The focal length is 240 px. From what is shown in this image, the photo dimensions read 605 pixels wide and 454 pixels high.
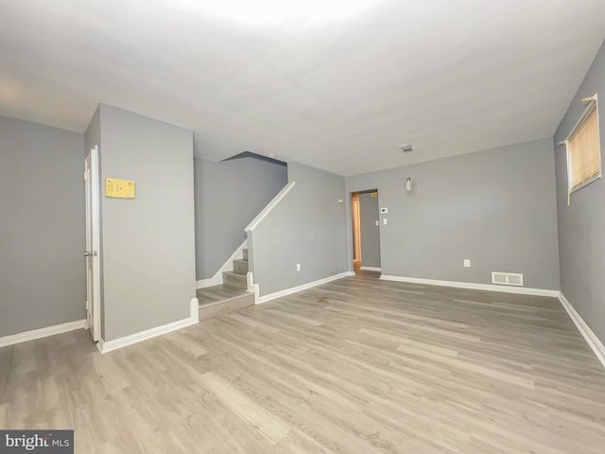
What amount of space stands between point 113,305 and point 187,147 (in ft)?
6.27

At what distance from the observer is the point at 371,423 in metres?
1.39

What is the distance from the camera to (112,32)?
5.06 feet

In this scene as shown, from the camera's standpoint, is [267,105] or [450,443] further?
[267,105]

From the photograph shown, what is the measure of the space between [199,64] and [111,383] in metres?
2.52

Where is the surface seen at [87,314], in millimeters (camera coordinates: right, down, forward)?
(-2655, 1079, 3002)

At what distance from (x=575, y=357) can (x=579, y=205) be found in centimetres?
150

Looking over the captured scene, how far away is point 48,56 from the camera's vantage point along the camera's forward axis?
1.74m

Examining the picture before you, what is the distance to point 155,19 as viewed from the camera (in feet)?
4.79

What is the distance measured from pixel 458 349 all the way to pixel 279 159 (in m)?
3.73

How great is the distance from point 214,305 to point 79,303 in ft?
5.19

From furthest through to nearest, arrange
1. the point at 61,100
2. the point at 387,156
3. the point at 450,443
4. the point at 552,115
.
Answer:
the point at 387,156
the point at 552,115
the point at 61,100
the point at 450,443

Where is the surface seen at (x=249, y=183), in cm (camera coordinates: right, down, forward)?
(-111, -89, 505)

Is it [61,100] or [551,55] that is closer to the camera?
[551,55]

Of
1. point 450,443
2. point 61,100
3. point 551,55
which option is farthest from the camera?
point 61,100

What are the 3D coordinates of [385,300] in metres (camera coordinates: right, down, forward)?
(1.29, 1.14, 3.79)

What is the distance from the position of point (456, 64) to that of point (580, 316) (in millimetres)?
2834

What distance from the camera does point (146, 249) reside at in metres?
2.63

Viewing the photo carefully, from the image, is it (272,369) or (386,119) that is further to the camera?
(386,119)

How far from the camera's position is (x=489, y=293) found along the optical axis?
3928 millimetres

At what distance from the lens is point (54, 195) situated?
287 cm

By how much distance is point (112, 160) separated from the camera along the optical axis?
8.02 ft

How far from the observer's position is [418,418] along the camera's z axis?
4.66ft
